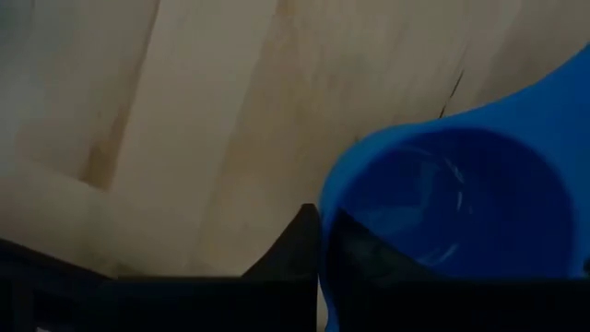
What distance separates the blue measuring cup at pixel <461, 212> from the camera? Answer in millimetres. Tell me briefly. Answer: About 129 millimeters from the camera.
From where the camera sits, does the spot at pixel <552, 249> lie nearer than the spot at pixel <254, 54>? True or false? Answer: true
depth from camera for the spot at pixel <80, 213>
Answer in millimetres. Answer in a sentence. Answer: It's 148 millimeters away.
Looking at this photo, what's the depth of the spot at pixel <361, 65>? Answer in millimetres. Tell me briefly. Answer: 129 millimeters from the camera.
How far is the spot at pixel <323, 230> from me, looking through this camera? Answer in millimetres. Answer in a sentence. Answer: It's 89 millimeters away.
Checking: how far is the spot at pixel <247, 153> from my camera right now? Answer in millimetres. Tell me briefly. Answer: Roughly 138 millimeters.
Taking depth into account, what's the distance between the blue measuring cup at pixel <461, 212> and the spot at pixel <361, 65>? Answer in millimetres. Answer in a sentence. Answer: The distance is about 77 millimeters.
